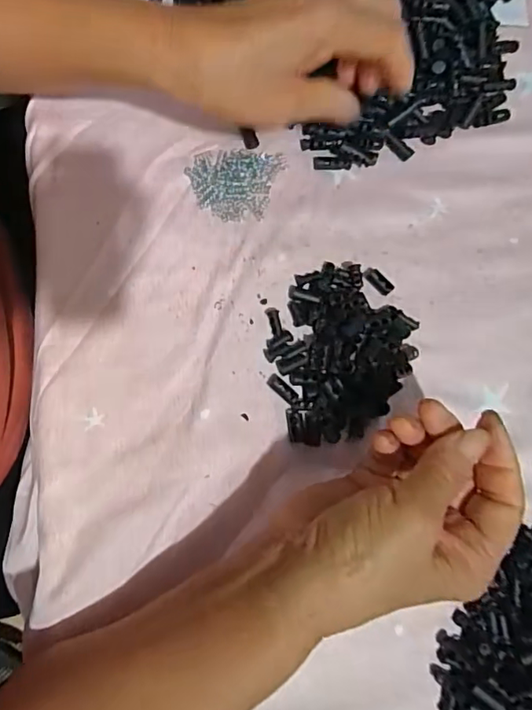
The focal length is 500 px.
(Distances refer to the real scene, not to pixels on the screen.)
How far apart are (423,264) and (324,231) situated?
0.072 metres

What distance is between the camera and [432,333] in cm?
37.3

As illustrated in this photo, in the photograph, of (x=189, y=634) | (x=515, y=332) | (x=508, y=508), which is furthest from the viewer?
(x=515, y=332)

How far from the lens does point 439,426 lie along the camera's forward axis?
29.2cm

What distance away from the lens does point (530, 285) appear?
39.8cm

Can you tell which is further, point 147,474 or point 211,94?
point 147,474

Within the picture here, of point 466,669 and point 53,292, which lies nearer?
point 53,292

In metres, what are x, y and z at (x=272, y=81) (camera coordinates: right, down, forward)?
(-0.001, -0.150, 0.267)

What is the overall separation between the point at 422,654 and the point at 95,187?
0.353 meters

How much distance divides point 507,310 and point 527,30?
0.733 ft

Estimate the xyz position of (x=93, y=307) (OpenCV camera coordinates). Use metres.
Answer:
(-0.118, -0.033, 0.314)

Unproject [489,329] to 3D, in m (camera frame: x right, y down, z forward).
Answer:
(0.138, -0.023, 0.384)

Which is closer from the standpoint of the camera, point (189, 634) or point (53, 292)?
point (189, 634)

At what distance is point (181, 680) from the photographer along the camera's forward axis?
0.815ft

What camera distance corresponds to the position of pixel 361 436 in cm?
34.7

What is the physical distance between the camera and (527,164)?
1.339 feet

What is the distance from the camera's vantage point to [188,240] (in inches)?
13.26

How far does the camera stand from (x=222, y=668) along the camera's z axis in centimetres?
24.9

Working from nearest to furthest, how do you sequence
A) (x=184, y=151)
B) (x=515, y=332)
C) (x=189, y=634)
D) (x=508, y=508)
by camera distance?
(x=189, y=634) → (x=508, y=508) → (x=184, y=151) → (x=515, y=332)

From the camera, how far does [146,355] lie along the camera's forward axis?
320 millimetres

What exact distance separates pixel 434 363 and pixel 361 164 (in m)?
0.146

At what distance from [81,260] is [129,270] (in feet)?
0.108

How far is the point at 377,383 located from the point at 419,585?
0.398 feet
